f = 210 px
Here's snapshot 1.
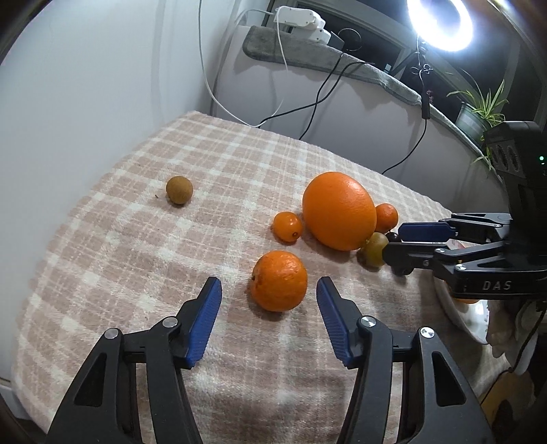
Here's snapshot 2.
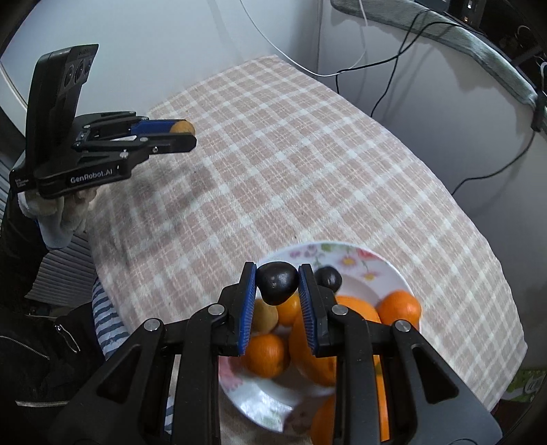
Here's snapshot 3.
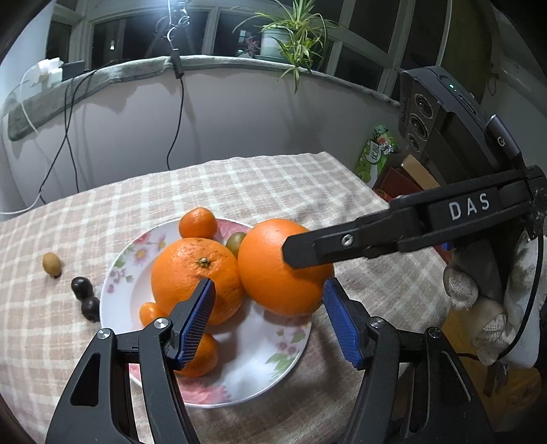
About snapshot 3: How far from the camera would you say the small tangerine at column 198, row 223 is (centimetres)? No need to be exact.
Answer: Approx. 18 centimeters.
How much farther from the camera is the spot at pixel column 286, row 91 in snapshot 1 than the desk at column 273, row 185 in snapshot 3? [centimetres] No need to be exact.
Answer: 7 centimeters.
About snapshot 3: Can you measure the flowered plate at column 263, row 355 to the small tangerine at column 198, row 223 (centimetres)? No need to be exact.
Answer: Approx. 12 centimeters.
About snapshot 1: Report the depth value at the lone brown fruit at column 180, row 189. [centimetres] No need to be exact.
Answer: Approx. 17 centimeters.
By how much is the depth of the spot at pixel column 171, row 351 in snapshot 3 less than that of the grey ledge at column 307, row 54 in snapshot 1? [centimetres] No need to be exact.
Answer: 27 centimeters.
